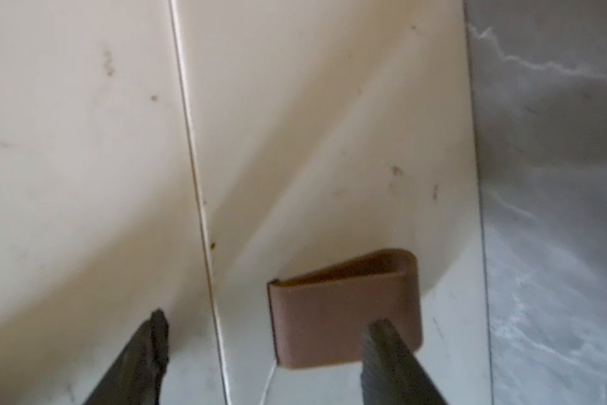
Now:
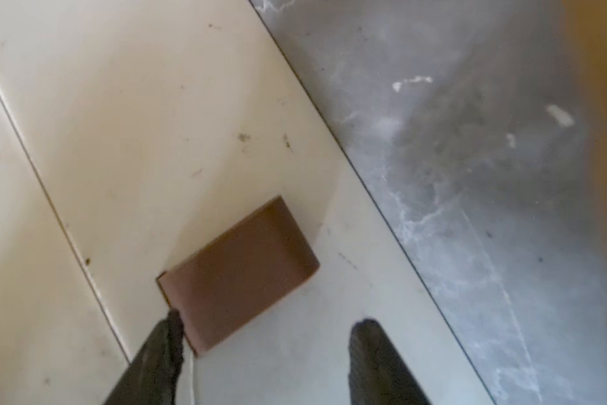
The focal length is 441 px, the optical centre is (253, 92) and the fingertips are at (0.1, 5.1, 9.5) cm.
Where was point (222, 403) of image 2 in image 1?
out of view
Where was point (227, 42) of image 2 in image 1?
[421, 55]
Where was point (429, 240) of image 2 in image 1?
[531, 360]
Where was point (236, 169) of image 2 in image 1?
[377, 202]
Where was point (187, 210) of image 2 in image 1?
[317, 227]
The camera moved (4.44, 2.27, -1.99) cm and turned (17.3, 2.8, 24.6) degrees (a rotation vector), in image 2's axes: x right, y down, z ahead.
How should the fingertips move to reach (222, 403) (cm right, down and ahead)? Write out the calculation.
In image 1: out of view, so can't triangulate
Estimated depth ≈ 10.2 cm
Right of the camera ≈ -0.7 cm
Down from the camera ≈ 6.7 cm
From the fingertips = (right, down, depth) − fingertips = (-0.7, 6.7, 10.2) − (0.1, 5.1, 9.5) = (-0.8, 1.6, 0.7) cm
Between the fingers? maybe
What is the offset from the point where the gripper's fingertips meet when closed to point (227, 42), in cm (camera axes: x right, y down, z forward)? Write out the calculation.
In image 1: (421, 55)
Lens distortion: small
Without the rotation = (421, 55) rotated by (-17.3, -2.8, -24.6) degrees = (395, 123)
Shift in x = 395 − 227 = 168 px
Pixels from centre = 395 − 253 = 142 px
Depth = (focal length × move right − pixels from centre × move ahead) ÷ shift = (441 × 4.44 − 142 × (-1.99)) ÷ 168 = (1958.04 − (-282.58)) ÷ 168 = 2240.62 ÷ 168 = 13.3 cm
Right of the camera = (x − centre x) × depth ÷ focal length = (227 − 253) × 13.3 ÷ 441 = -0.8 cm
Down from the camera = (y − centre y) × depth ÷ focal length = (42 − 92) × 13.3 ÷ 441 = -1.5 cm
From the fingertips = (right, down, depth) − fingertips = (-0.8, -1.5, 13.3) − (0.1, 5.1, 9.5) = (-0.9, -6.6, 3.8) cm
Between the fingers? no
